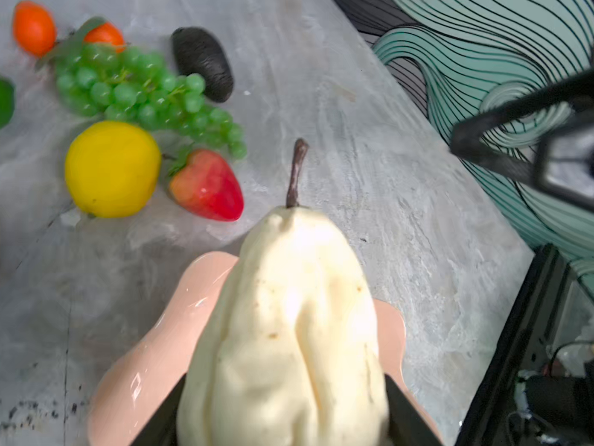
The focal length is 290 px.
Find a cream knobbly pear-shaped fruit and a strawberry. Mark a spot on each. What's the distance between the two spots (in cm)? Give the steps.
Cream knobbly pear-shaped fruit: at (283, 402), depth ≈ 6.2 cm
Strawberry: at (204, 187), depth ≈ 25.9 cm
Gap in the image plane ≈ 9.6 cm
Depth gap = 25.9 − 6.2 = 19.7 cm
Total distance = √(gap in the image plane² + depth gap²) = √(9.6² + 19.7²) = 21.9 cm
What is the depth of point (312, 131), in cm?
40.3
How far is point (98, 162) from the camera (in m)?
0.220
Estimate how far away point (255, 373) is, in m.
0.064
